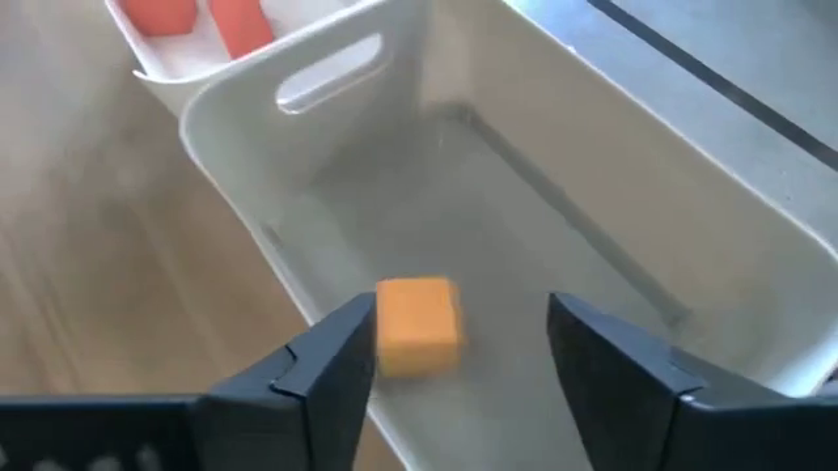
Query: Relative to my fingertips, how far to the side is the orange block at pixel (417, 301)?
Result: 0.015 m to the left.
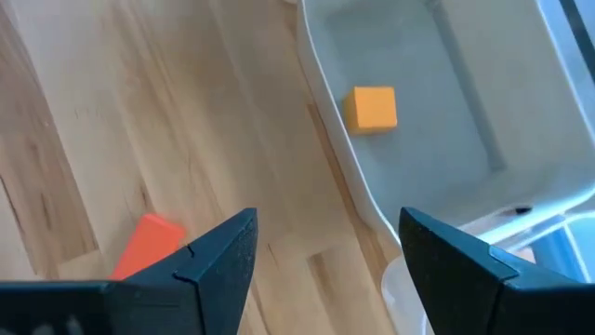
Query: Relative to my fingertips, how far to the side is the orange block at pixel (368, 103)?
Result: 0.037 m to the right.
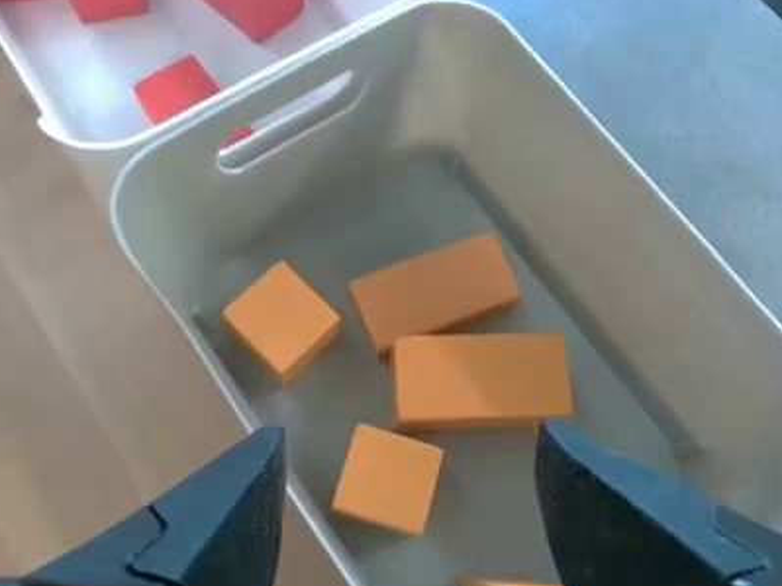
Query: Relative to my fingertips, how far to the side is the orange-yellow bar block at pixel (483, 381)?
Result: 0.033 m to the right.
